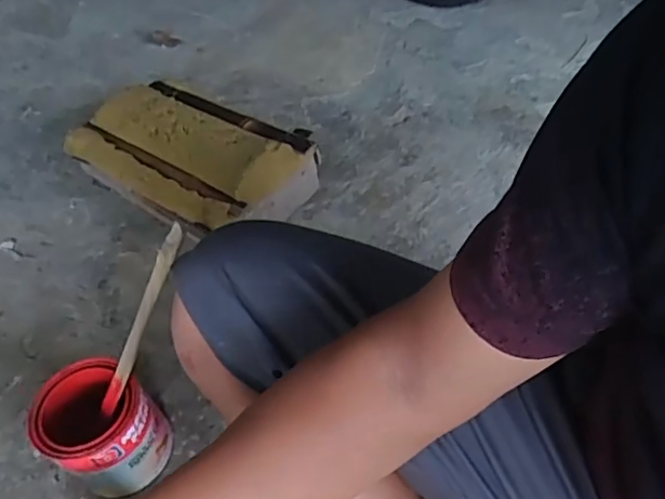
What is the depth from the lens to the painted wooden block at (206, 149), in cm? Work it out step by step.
Opposite edges: (71, 129), (299, 207)
Physical size across the view ≈ 37.9 cm
Size in the image = √((299 − 71)² + (207 − 129)²) = 241 px
Focal length ≈ 620 px
Depth = focal length × physical size / size in the image = 620 × 37.9 / 241 = 97.5 cm
